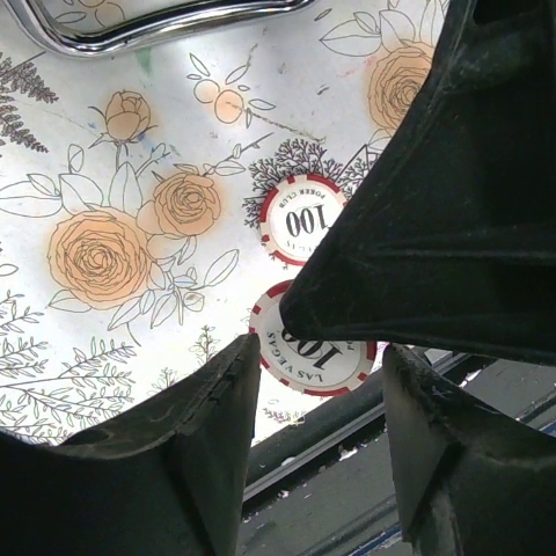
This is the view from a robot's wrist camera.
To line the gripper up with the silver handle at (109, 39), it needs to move 8 centimeters left.
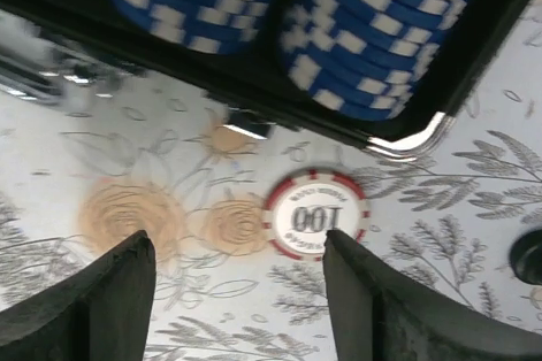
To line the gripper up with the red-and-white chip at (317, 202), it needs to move 3 centimeters right.
